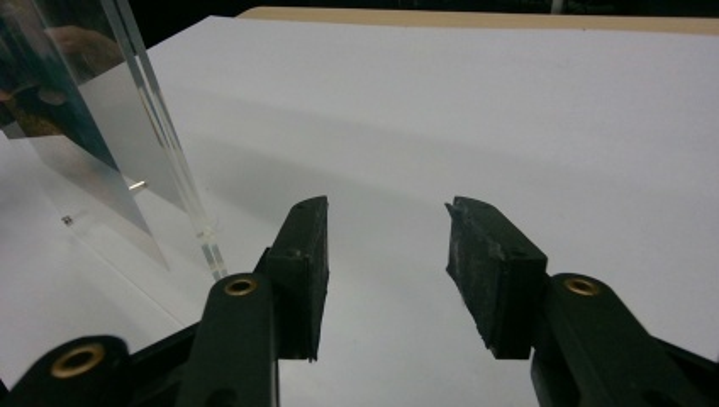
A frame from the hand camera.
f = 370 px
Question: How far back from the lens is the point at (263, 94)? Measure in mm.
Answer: The point at (263, 94) is at a depth of 414 mm.

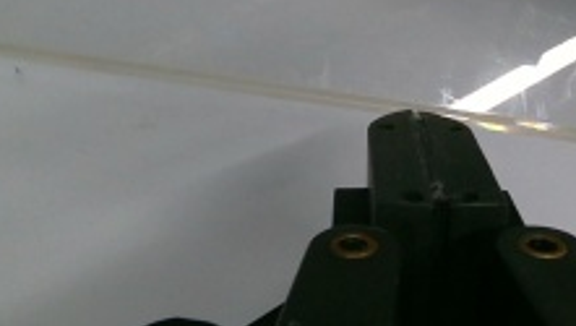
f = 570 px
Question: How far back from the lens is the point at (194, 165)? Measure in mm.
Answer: The point at (194, 165) is at a depth of 126 mm.

